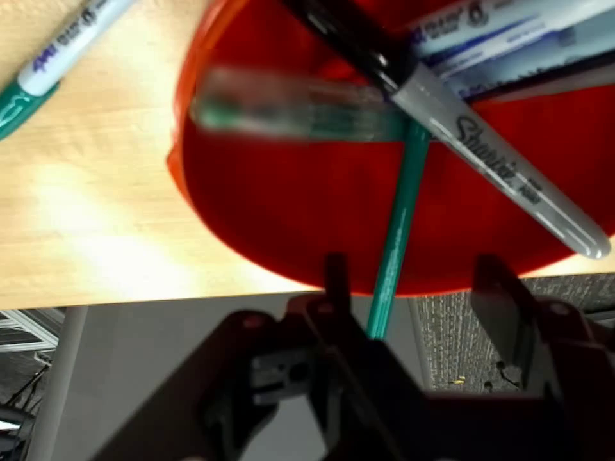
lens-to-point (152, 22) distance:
6.8 in
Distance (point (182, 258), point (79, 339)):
33.6 in
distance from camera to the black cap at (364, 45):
4.0 in
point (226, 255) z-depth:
12.4 in
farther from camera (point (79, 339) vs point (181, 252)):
point (79, 339)
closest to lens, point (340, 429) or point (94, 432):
point (340, 429)
